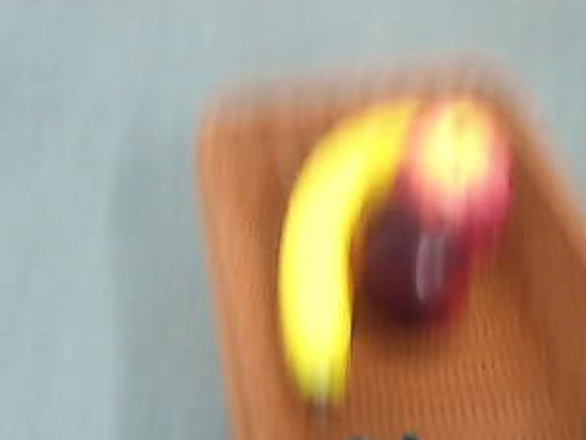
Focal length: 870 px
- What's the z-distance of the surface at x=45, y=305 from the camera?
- 49.8 cm
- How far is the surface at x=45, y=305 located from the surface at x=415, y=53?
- 34.3 cm
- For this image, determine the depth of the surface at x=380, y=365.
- 44.4 cm
